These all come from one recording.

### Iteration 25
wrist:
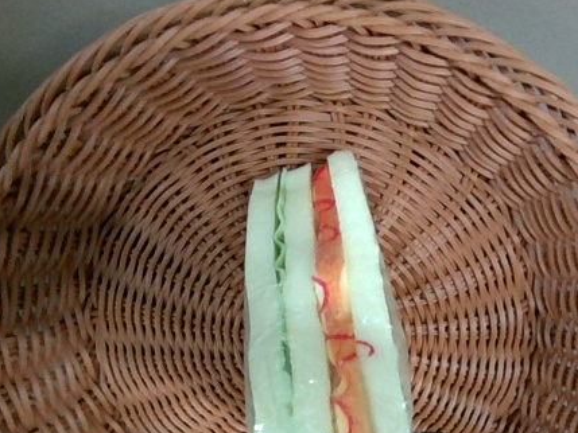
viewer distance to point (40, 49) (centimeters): 26
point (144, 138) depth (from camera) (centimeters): 24

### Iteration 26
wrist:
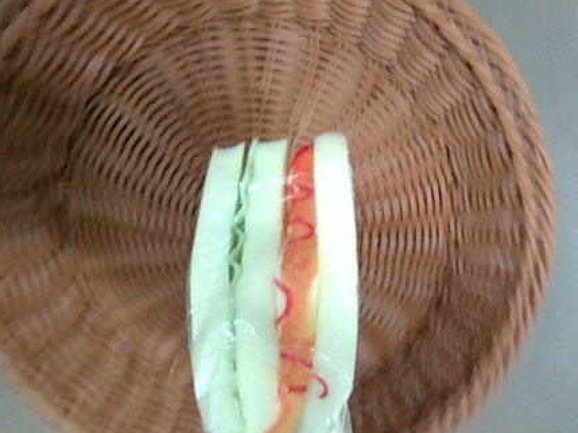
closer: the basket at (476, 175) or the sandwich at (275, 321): sandwich
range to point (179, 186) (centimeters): 29
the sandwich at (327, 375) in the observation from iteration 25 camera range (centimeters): 16

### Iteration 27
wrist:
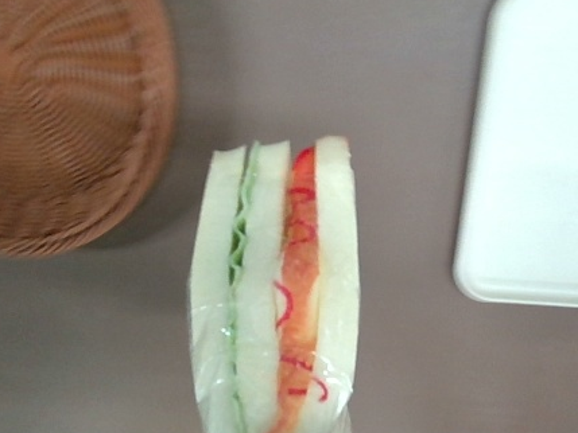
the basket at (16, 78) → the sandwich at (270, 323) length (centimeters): 41
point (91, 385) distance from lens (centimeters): 55
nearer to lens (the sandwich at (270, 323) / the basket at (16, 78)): sandwich
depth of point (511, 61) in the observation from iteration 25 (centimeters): 18
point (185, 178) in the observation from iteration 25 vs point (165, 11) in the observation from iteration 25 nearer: point (165, 11) in the observation from iteration 25
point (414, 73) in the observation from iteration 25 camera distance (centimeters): 20
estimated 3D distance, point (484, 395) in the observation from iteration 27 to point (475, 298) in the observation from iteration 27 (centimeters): 11
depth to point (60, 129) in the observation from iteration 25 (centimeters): 21
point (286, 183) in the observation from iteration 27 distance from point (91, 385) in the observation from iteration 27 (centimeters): 49
